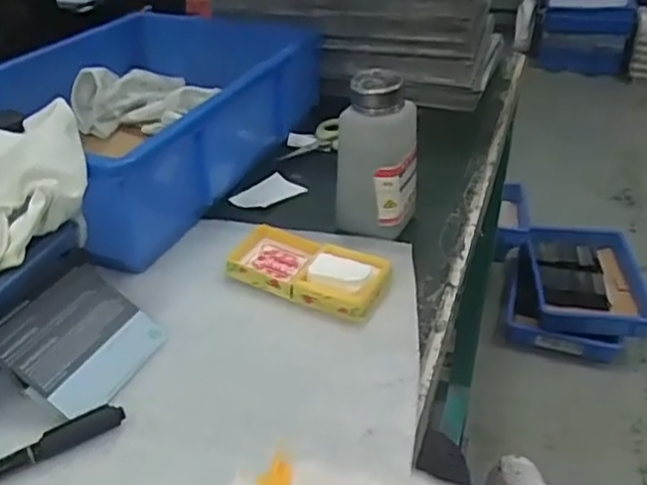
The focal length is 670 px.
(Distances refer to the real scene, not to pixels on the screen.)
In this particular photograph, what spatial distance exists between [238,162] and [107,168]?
238mm

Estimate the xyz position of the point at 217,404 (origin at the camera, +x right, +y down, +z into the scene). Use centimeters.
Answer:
(-6.1, 9.2, 38.2)

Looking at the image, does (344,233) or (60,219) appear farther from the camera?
(344,233)

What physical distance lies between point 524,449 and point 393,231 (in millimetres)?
928

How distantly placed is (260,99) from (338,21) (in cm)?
14.1

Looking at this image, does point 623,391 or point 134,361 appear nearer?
point 134,361

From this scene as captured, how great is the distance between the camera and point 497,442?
4.251 feet

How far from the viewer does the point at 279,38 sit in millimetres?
697

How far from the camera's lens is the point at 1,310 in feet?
1.229

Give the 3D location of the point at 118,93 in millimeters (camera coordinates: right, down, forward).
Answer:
(-218, -158, 694)

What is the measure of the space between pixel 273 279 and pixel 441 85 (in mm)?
353

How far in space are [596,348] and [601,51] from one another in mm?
1413

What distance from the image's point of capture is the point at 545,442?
4.280ft

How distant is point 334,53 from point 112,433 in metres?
0.493

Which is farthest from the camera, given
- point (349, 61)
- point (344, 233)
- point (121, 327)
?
point (349, 61)

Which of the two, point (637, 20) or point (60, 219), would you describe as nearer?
point (60, 219)

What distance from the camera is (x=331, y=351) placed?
421 millimetres

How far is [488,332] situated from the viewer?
1676 millimetres

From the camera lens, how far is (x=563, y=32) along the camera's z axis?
2.433m

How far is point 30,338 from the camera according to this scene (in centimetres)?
38.2

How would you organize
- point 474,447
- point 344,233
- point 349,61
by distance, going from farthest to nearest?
1. point 474,447
2. point 349,61
3. point 344,233

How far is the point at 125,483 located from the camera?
342 mm

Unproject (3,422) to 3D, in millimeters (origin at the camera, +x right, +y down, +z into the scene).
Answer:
(-181, 102, 375)
